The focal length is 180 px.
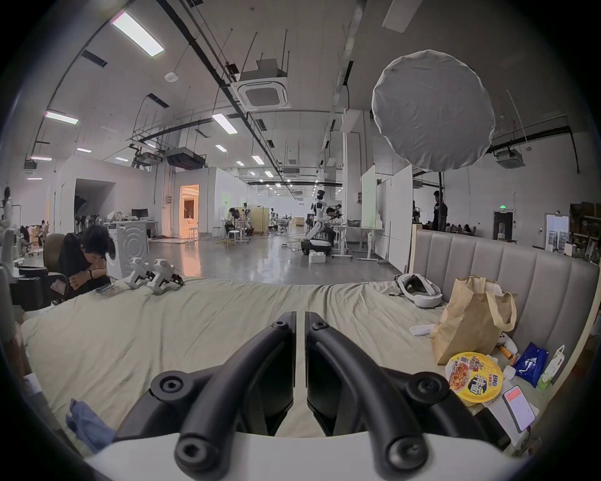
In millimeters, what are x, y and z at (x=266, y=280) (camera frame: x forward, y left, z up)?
(2560, 501, -580)

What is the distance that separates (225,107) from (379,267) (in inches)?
219.12

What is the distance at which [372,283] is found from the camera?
3.381ft

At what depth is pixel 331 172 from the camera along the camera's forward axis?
694.2 centimetres

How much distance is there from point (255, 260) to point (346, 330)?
3308mm

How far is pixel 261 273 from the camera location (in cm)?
289.2

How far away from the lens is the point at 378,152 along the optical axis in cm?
602.6

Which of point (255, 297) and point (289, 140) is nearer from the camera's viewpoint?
point (255, 297)

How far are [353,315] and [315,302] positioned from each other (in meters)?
0.200

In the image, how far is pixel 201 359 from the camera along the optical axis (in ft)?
1.228

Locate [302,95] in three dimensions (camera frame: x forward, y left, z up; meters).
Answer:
(4.325, -0.073, 4.479)

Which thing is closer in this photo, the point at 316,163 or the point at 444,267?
the point at 444,267

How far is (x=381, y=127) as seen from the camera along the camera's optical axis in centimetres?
93.8

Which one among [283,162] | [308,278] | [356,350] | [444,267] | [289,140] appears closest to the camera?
[356,350]

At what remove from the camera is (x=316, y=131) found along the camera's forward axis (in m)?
6.095

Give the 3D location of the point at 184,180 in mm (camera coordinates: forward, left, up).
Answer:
(6165, 4863, 2546)

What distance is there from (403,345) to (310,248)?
3.528 m

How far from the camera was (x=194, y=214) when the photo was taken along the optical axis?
6.466 meters

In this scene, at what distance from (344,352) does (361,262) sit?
12.289 ft

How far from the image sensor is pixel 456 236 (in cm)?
64.8

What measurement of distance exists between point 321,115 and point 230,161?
4237mm

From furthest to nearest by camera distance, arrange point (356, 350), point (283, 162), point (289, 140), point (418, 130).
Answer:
point (283, 162) > point (289, 140) > point (418, 130) > point (356, 350)

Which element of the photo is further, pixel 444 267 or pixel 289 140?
pixel 289 140
